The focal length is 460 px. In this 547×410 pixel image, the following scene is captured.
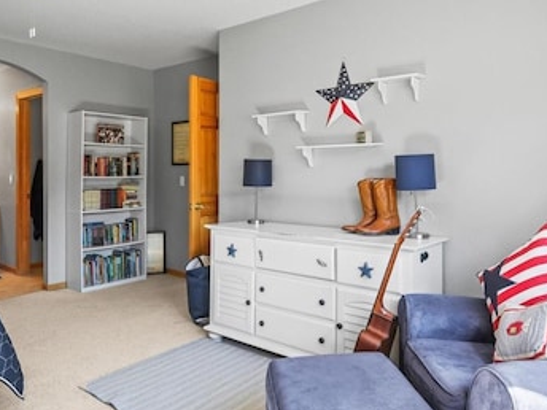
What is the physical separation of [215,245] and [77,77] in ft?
9.20

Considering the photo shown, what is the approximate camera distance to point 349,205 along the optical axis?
3.28 metres

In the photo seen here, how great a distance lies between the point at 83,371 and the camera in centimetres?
291

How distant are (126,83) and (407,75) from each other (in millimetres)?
3651

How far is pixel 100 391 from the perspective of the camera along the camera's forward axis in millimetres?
2630

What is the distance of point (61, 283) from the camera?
4911mm

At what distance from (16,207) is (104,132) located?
1.51m

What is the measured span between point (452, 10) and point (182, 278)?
12.9ft

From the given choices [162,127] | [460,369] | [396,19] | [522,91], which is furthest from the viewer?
[162,127]

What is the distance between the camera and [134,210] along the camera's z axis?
532 cm

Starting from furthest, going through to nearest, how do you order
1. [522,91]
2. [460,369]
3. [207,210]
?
1. [207,210]
2. [522,91]
3. [460,369]

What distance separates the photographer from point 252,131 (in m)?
3.87

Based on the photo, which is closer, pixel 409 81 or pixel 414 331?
pixel 414 331

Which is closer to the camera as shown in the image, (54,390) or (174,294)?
(54,390)

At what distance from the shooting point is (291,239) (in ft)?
9.72

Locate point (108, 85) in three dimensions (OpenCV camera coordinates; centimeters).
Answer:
(-189, -138, 518)

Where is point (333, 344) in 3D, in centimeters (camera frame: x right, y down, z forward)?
(36, 82, 281)

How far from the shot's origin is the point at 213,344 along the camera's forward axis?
3.37m

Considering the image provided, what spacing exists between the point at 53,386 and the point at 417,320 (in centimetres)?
206

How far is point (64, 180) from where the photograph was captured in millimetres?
4891

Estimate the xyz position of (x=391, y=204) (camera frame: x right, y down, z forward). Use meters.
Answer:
(0.75, -0.01, 2.93)

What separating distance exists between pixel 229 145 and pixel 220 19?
1068 millimetres

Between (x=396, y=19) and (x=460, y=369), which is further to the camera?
(x=396, y=19)
